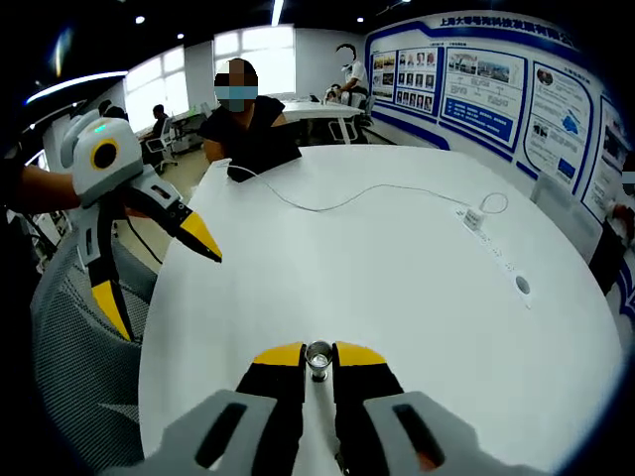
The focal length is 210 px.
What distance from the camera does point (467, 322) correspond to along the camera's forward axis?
8.13 inches

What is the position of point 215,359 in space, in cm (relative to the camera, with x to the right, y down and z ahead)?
(-11.3, 12.2, 18.0)

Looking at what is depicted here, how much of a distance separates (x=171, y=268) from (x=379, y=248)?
0.331m

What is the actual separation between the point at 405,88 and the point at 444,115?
0.963 metres

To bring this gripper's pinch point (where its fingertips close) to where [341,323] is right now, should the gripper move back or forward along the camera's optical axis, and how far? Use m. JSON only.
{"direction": "forward", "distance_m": 0.093}

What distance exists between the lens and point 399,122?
2896 millimetres

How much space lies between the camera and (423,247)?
30.9 centimetres

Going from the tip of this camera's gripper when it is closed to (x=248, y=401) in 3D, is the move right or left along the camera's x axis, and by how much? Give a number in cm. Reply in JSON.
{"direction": "left", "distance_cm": 2.7}

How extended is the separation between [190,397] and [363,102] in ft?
8.834

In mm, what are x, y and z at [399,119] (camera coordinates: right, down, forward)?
(1304, -2108, 2860)

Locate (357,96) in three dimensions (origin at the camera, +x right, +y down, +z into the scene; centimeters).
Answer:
(42.8, -174.3, 197.1)

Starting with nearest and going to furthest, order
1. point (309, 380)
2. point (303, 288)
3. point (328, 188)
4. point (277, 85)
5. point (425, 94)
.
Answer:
point (309, 380), point (303, 288), point (328, 188), point (425, 94), point (277, 85)

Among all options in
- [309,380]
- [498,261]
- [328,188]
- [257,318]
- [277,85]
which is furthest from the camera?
[277,85]

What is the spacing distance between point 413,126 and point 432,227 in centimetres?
311.2

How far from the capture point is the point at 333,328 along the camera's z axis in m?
0.214

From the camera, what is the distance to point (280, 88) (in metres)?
3.252

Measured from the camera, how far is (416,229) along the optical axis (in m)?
0.341

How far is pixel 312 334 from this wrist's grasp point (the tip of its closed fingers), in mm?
91

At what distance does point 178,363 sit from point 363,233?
1.054ft

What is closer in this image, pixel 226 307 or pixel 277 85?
pixel 226 307

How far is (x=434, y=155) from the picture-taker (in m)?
0.699

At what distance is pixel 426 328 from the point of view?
0.683 feet

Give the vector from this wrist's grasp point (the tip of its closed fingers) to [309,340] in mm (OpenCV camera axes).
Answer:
(-17, 38, 79)

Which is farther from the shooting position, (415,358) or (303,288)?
(303,288)

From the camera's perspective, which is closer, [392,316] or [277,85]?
[392,316]

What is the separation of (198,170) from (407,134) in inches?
130.94

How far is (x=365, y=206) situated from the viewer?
391mm
